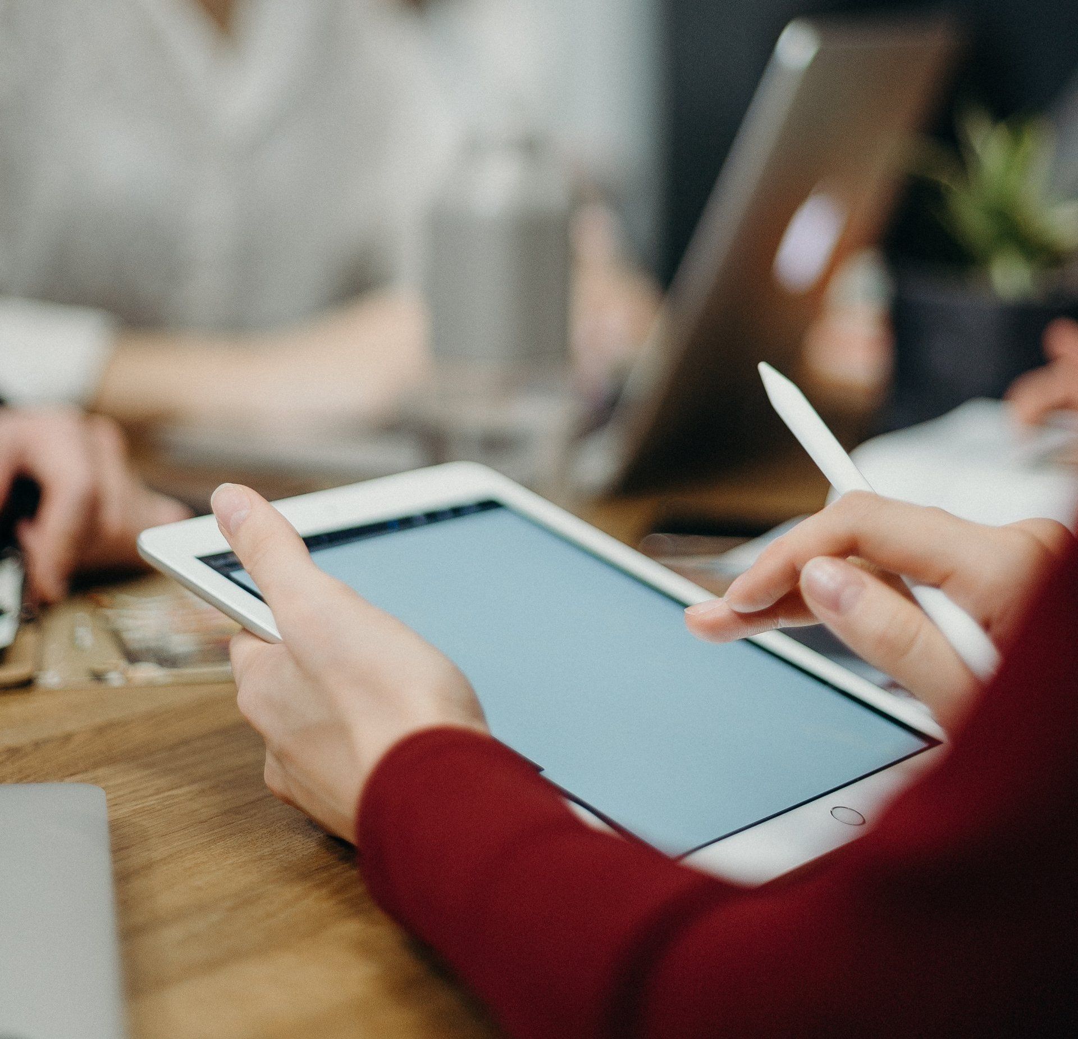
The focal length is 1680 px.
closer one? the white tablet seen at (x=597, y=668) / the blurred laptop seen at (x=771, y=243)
The white tablet is closest.
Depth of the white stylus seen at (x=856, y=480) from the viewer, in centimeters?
Roughly 46.2cm.
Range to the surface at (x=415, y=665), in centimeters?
40.2cm.
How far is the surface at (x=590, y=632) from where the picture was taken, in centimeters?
Looks like 49.7cm.
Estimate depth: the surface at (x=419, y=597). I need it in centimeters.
The depth is 49.4cm.
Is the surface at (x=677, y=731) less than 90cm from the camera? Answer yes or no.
yes
